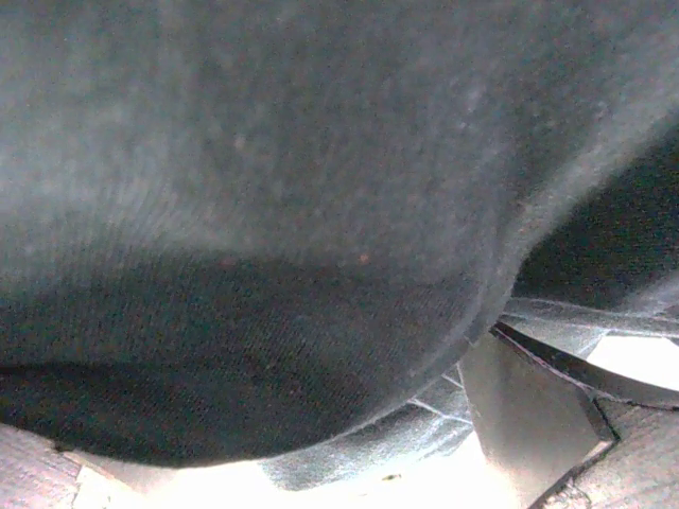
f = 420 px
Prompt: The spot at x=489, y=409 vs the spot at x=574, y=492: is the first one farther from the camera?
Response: yes

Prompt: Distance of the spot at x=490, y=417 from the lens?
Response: 11.2 cm

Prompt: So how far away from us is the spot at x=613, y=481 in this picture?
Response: 6.6 cm

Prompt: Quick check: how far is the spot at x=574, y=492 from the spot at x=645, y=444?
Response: 2.6 cm

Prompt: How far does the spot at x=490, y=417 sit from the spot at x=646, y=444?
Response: 5.9 cm

